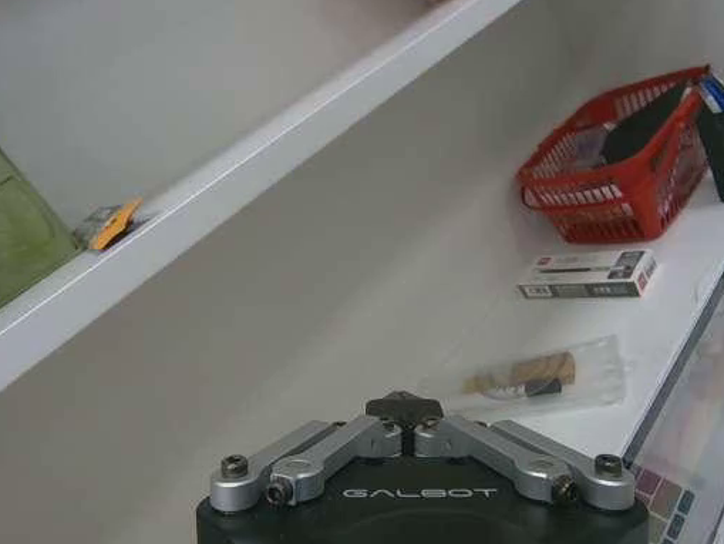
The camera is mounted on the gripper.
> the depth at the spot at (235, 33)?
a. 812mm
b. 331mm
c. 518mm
c
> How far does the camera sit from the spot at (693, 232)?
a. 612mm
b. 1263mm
a
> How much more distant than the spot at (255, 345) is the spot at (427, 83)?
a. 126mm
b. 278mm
a
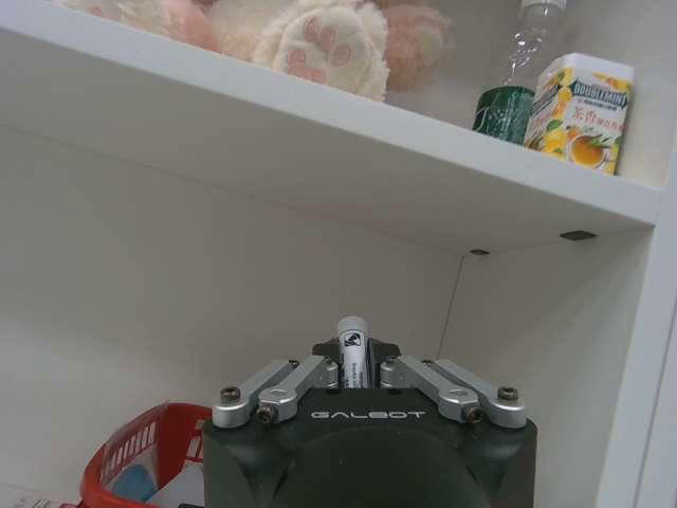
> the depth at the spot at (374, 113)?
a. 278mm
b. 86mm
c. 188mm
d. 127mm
c
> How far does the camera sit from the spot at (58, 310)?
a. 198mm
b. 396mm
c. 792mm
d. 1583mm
b
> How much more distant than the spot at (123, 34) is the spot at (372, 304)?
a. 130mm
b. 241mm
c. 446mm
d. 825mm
b
